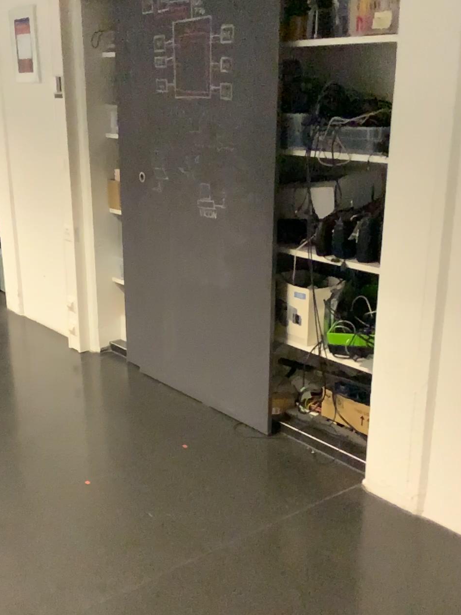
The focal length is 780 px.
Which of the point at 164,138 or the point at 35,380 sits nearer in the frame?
the point at 164,138

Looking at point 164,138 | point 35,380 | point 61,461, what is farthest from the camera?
point 35,380

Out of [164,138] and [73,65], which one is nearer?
[164,138]

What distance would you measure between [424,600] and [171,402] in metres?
1.76

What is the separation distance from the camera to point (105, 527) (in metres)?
2.71

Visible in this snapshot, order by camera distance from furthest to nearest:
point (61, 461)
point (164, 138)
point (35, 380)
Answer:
point (35, 380) → point (164, 138) → point (61, 461)

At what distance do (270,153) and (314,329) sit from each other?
74cm

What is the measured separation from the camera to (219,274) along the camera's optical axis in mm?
3503

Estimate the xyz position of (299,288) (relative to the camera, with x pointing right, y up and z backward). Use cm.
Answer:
(29, 8, -335)

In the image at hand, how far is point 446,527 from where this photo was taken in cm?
271

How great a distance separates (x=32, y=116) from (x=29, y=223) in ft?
2.20

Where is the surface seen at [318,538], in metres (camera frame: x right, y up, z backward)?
(0.30, -0.79, -2.66)

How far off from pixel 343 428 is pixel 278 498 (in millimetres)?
511

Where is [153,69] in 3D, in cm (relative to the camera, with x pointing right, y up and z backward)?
(-36, 109, -361)

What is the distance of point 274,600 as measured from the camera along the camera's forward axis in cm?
233

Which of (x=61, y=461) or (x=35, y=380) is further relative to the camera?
(x=35, y=380)

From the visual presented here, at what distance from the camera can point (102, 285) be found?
4.40 metres

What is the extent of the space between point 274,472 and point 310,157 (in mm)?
1251

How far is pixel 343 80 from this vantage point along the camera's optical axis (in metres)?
3.38

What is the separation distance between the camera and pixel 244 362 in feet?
11.4

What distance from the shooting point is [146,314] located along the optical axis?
407 centimetres

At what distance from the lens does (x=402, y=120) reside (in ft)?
8.37

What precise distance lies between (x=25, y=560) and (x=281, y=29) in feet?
7.28
